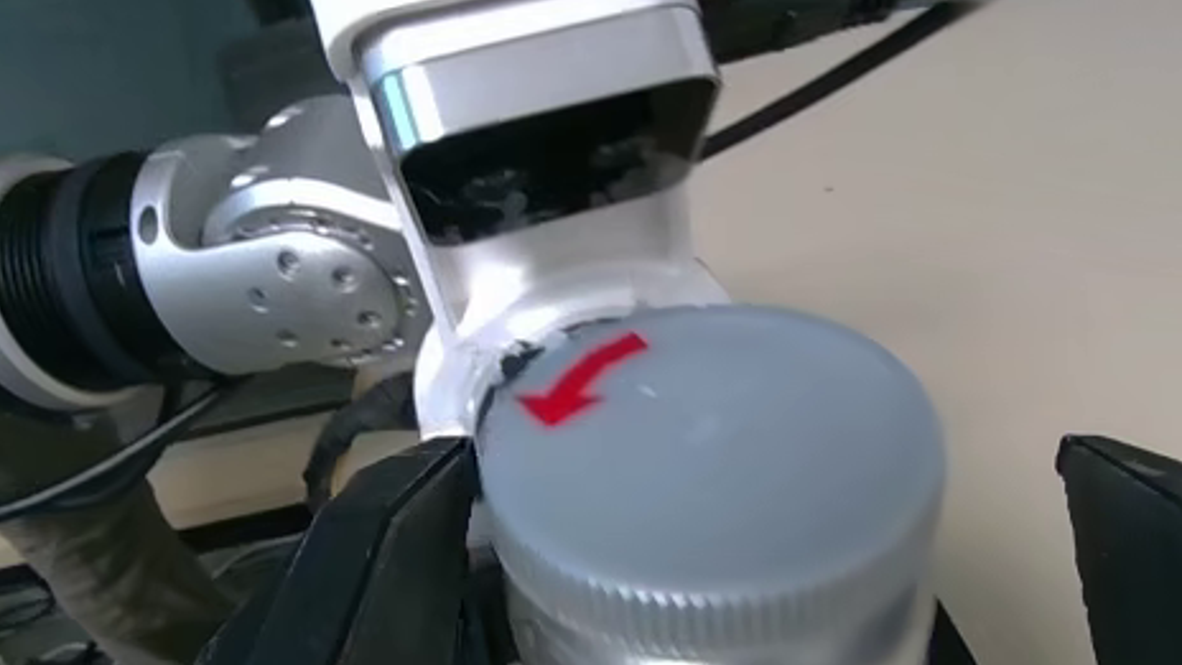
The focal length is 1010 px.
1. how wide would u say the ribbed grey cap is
4.8 centimeters
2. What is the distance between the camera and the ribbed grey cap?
10.2 centimeters
